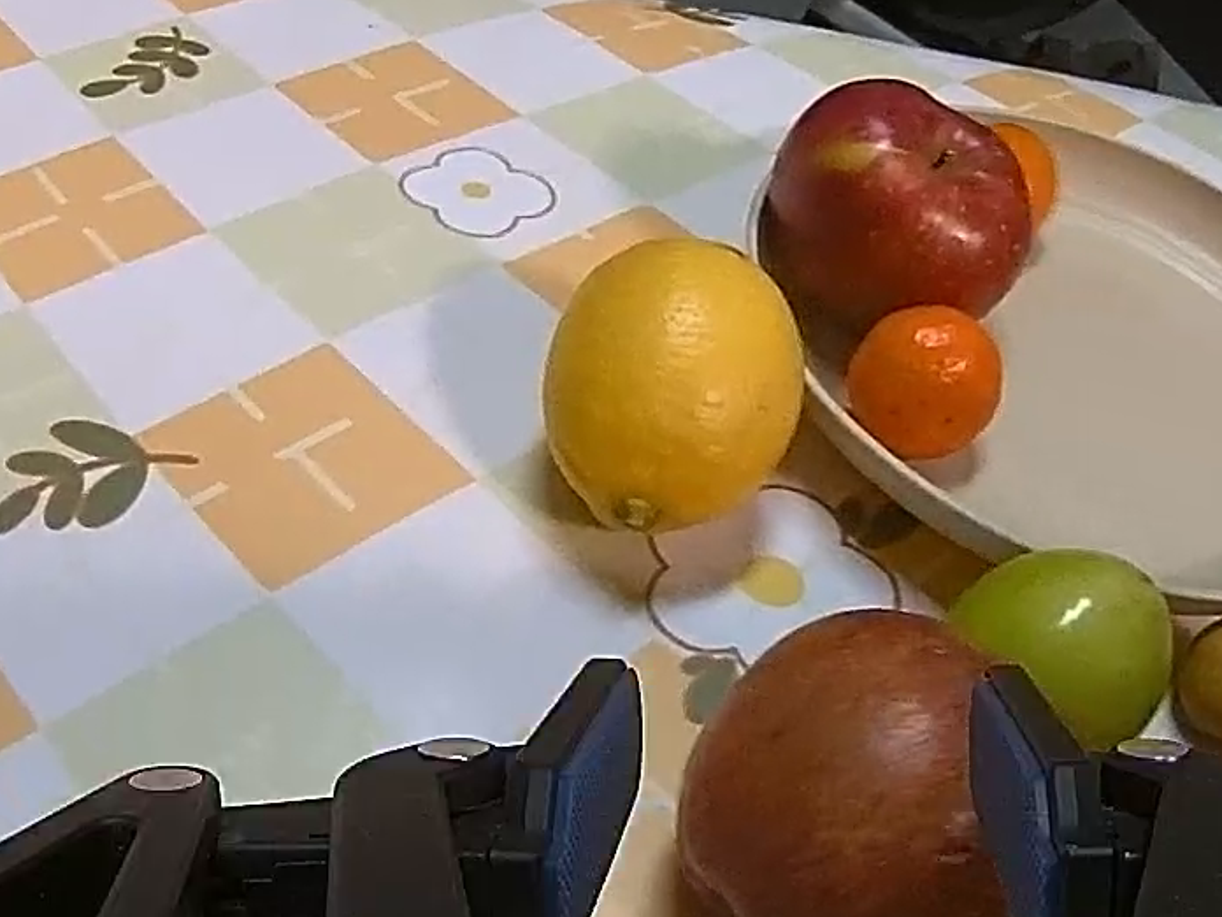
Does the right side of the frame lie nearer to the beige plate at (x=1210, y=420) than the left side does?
Yes.
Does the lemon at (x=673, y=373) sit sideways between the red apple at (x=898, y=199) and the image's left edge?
Yes.
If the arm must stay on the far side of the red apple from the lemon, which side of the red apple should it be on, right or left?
Right.
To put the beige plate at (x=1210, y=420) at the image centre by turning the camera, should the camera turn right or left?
Right.
